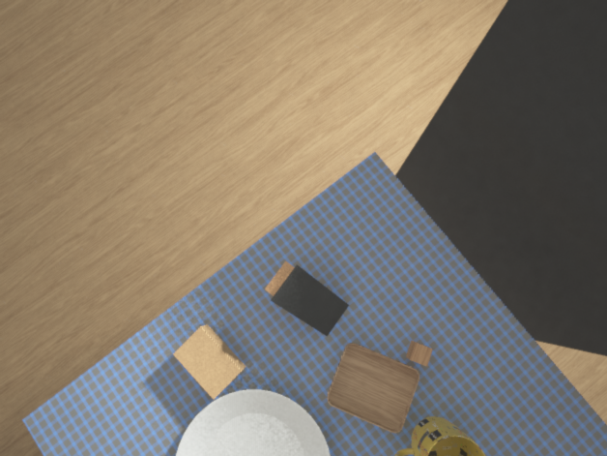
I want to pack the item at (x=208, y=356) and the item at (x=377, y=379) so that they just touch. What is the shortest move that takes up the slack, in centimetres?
16.0
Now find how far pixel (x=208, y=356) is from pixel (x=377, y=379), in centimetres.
31.3
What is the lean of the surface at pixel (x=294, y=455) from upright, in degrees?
90
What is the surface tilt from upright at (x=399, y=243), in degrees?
90
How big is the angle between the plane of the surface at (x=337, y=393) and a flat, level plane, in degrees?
0
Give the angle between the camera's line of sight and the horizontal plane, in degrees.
80
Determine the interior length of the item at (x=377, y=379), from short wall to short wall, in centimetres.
14.0
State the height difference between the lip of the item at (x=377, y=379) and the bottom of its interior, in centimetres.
1.4
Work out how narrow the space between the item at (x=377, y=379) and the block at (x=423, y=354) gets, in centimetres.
1.2
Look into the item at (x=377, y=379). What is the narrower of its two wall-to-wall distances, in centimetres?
11.4
